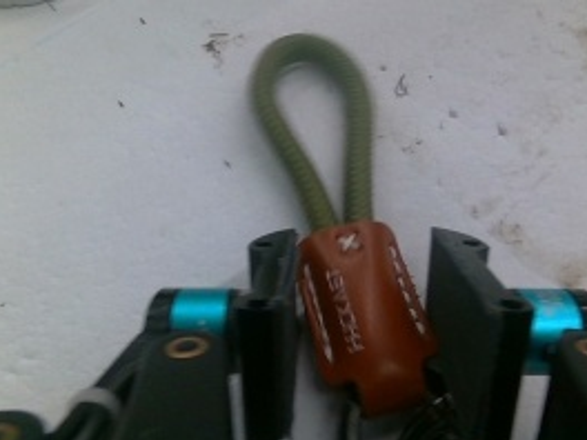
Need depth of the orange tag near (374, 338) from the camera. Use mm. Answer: From the viewpoint of this photo, the orange tag near (374, 338) is 86 mm away.
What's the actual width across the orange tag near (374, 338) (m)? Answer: The width across the orange tag near (374, 338) works out to 0.021 m.
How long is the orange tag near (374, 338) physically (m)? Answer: Measured along its longest side, the orange tag near (374, 338) is about 0.037 m.
